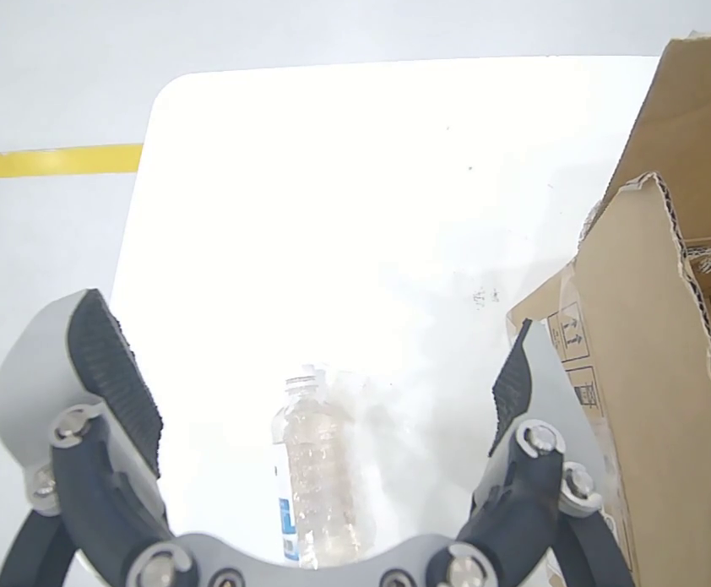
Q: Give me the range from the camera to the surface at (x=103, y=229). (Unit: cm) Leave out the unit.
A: 114.6
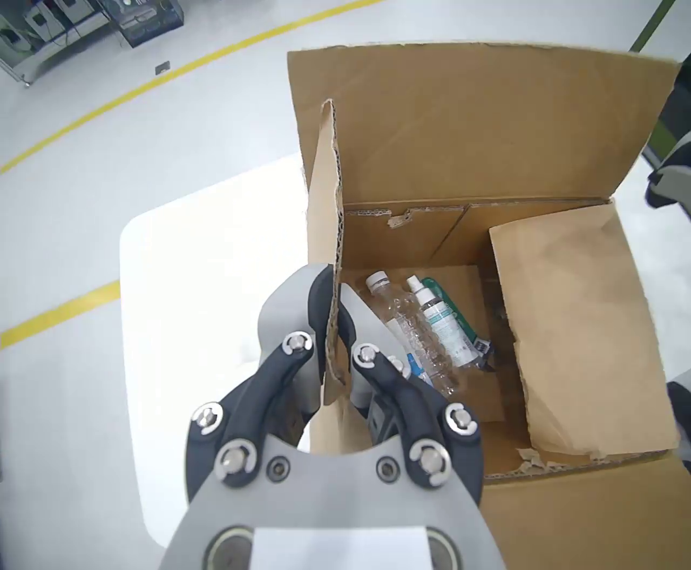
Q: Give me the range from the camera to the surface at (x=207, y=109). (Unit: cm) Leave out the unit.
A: 147.2
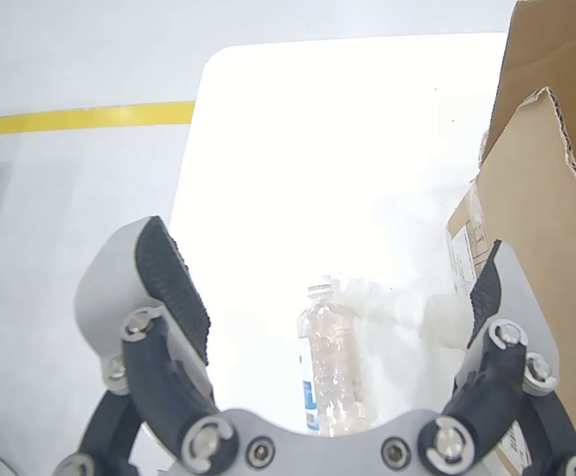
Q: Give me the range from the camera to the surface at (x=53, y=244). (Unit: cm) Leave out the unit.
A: 136.2
